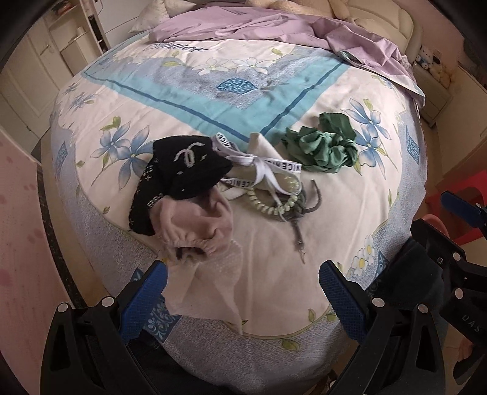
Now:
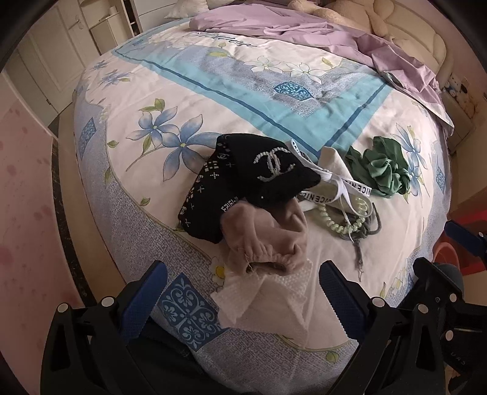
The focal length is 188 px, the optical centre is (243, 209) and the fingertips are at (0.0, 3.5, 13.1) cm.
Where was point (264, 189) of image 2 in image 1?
[177, 182]
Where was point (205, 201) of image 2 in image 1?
[142, 202]
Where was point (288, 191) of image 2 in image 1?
[204, 181]
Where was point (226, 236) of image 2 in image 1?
[155, 229]
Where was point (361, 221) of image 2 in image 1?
[293, 200]
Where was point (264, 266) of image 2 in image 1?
[192, 252]
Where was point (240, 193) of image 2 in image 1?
[165, 190]
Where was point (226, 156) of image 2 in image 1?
[158, 159]
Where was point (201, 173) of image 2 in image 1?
[141, 177]
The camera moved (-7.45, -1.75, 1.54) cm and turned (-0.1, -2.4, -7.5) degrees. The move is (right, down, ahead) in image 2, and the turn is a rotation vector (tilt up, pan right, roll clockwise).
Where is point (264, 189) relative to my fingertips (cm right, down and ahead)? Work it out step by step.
In image 1: (177, 182)
Lens distortion: small
With the camera's turn undone = (177, 182) rotated by (0.1, 2.4, 7.5) degrees = (190, 174)
Shift in x = 190 - 264 = -74 px
Pixels from centre = 190 - 243 = -53 px
Depth = (focal length · move right - pixels from centre · move ahead) / shift = (188 · (-7.45) - (-53) · 1.54) / (-74) = (-1400.6 - (-81.62)) / (-74) = -1318.98 / (-74) = 17.8 cm
Right of the camera = (x - centre x) · depth / focal length = (264 - 243) · 17.8 / 188 = 2.0 cm
Down from the camera = (y - centre y) · depth / focal length = (189 - 209) · 17.8 / 188 = -1.9 cm
Offset = (right, down, depth) - fingertips = (2.0, -1.9, 17.8) - (0.0, 3.5, 13.1) = (2.0, -5.4, 4.7) cm
Would closing now pinch that exact spot? no
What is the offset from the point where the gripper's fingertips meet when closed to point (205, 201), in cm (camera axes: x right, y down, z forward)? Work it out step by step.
In image 1: (142, 202)
Lens distortion: too large to triangulate
Depth ≈ 19.0 cm
Right of the camera = (x - centre x) · depth / focal length = (205 - 243) · 19.0 / 188 = -3.8 cm
Down from the camera = (y - centre y) · depth / focal length = (201 - 209) · 19.0 / 188 = -0.8 cm
Offset = (right, down, depth) - fingertips = (-3.8, -0.8, 19.0) - (0.0, 3.5, 13.1) = (-3.8, -4.3, 5.9) cm
Would closing now pinch that exact spot? no
